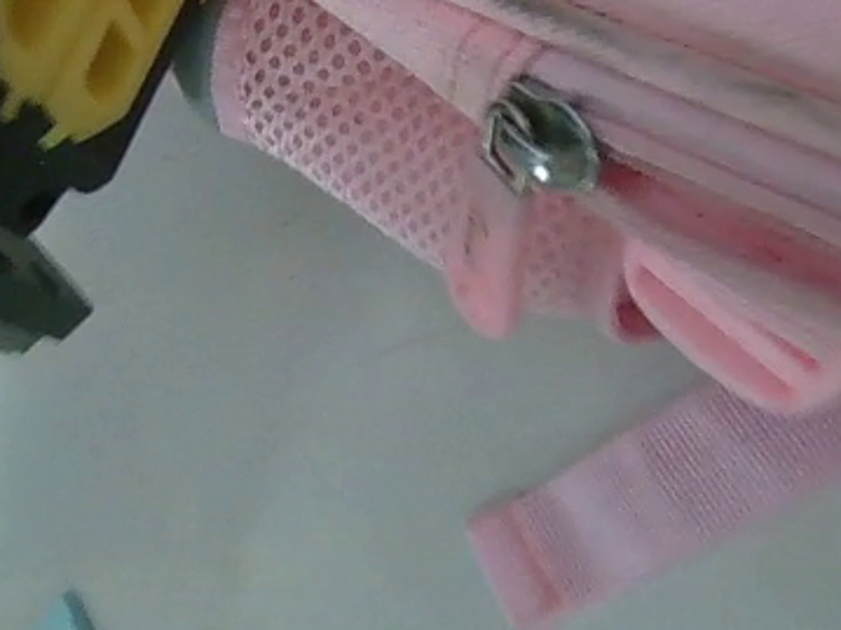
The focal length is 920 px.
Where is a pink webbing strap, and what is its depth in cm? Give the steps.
Position in the image: (715, 462)
Edges: (677, 402), (740, 525)
Size in pixels = √((740 − 677)² + (525 − 402)²) = 138 px
True size ≈ 2.5 cm
Distance from the camera = focal length × true size / size in pixels = 920 × 2.5 / 138 = 16.7 cm
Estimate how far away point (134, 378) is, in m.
0.27
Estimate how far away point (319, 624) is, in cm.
22.7
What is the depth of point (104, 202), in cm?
28.1
